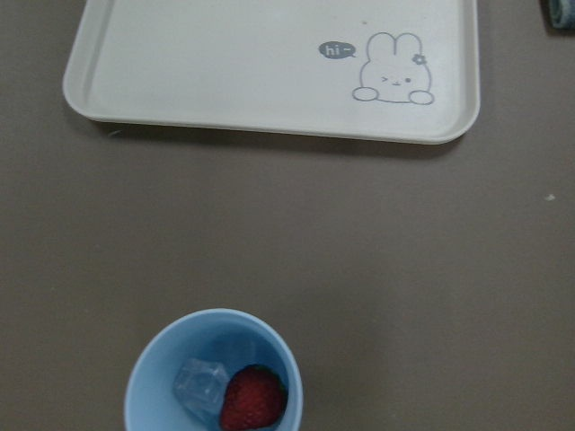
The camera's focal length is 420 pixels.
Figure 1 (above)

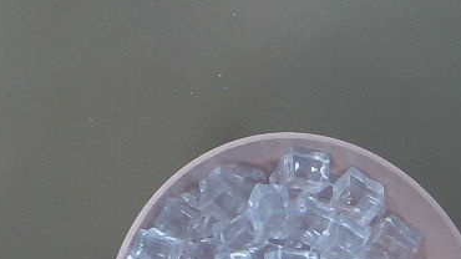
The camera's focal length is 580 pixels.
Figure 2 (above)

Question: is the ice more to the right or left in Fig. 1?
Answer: Left.

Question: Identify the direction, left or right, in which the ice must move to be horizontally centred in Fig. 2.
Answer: Left.

